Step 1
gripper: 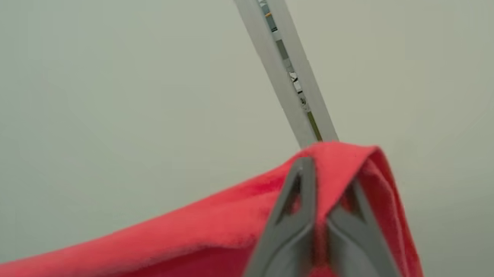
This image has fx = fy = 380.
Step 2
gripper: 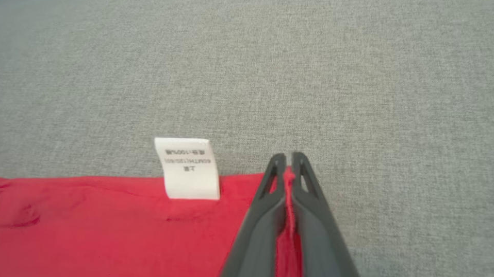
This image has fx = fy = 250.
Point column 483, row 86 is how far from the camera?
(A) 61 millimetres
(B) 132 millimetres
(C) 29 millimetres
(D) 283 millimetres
B
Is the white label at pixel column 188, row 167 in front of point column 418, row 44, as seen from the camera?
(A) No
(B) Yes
B
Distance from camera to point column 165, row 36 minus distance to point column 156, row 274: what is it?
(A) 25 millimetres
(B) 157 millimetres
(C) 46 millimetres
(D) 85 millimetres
D
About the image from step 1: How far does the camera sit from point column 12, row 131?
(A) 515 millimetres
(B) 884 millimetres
B
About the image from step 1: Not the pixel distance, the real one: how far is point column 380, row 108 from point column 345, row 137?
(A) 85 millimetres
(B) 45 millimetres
A
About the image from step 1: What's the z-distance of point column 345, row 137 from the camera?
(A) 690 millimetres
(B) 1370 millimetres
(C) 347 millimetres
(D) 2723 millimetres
A
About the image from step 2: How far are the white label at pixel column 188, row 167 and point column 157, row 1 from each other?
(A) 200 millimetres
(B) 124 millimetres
A
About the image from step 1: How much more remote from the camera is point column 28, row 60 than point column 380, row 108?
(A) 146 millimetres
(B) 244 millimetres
A
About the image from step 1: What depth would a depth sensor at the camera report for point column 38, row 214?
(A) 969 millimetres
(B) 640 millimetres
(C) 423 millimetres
A
